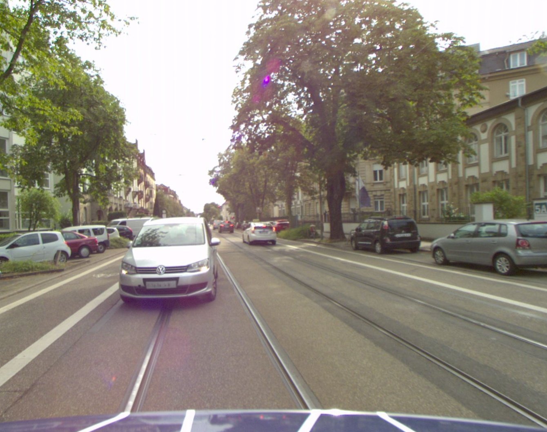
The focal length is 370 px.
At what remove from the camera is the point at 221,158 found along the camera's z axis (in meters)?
69.6

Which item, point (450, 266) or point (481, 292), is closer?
point (481, 292)

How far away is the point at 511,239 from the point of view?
11147 millimetres

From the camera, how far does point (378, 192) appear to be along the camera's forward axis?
48.5 m

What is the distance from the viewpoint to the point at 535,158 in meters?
24.6

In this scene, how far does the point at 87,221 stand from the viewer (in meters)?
40.4

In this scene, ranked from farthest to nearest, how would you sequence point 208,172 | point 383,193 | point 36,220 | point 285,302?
point 208,172 → point 383,193 → point 36,220 → point 285,302

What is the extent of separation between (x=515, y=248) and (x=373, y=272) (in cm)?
334

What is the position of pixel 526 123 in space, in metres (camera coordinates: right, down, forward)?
(13.70, -5.19, 25.00)

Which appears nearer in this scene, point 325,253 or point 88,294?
point 88,294

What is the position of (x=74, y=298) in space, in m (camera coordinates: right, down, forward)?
(-4.69, 1.94, 7.86)

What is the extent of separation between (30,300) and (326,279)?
7.60 metres

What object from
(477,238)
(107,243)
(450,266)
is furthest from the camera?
(107,243)

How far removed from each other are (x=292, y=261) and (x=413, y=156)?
819 centimetres

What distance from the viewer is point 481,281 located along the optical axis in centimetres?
1095

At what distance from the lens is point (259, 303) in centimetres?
754

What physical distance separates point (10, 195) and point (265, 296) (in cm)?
2359

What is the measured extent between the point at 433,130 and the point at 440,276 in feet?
38.0

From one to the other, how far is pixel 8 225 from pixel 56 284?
59.8 feet

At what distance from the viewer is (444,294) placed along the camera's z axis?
8.82 meters

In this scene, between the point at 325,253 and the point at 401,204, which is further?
the point at 401,204

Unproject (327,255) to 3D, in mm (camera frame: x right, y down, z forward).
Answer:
(2129, 1807, 17487)

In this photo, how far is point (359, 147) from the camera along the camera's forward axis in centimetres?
2460
